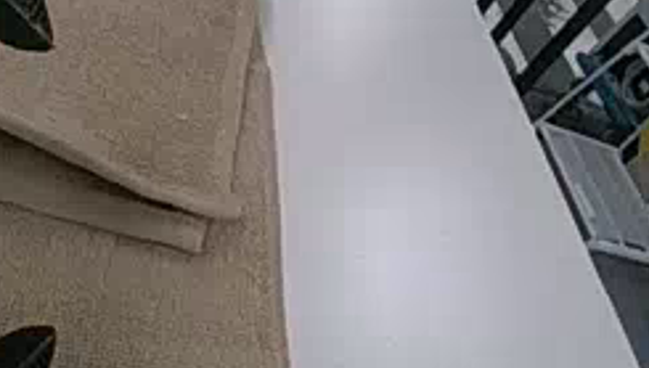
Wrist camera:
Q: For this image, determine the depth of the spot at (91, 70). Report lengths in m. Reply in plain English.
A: In this image, the depth of the spot at (91, 70) is roughly 0.277 metres.
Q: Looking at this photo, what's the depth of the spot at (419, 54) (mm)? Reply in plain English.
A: From where the picture was taken, the spot at (419, 54) is about 471 millimetres away.
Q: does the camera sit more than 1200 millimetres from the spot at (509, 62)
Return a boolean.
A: true
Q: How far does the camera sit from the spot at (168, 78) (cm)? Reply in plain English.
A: The camera is separated from the spot at (168, 78) by 29.7 centimetres.
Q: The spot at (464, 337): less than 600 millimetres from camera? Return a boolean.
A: true
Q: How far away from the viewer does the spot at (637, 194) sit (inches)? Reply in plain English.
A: Seen from the camera, the spot at (637, 194) lies at a depth of 84.5 inches.
